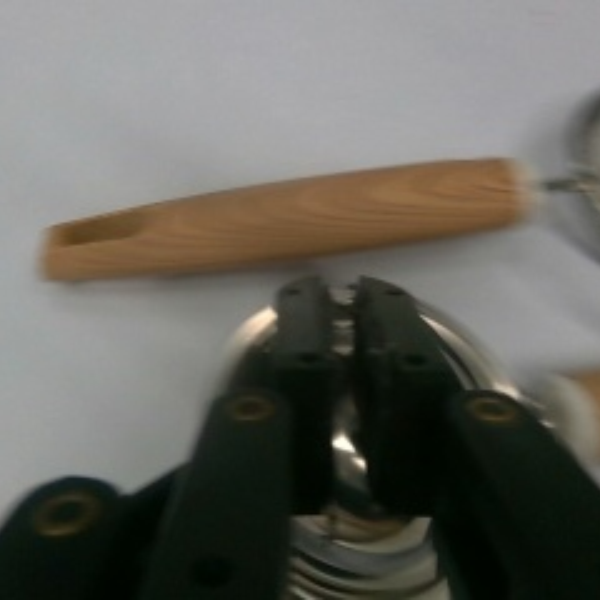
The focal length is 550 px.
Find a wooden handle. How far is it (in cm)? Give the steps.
Position in the image: (363, 208)
Endpoints: (44, 257), (523, 184)
Apparent size = √((523 − 44)² + (257 − 184)²) = 485 px
Physical size ≈ 11.7 cm
Depth = focal length × physical size / apparent size = 550 × 11.7 / 485 = 13.3 cm
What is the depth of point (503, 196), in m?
0.131
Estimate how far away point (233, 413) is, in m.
0.072
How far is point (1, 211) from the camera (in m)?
0.148
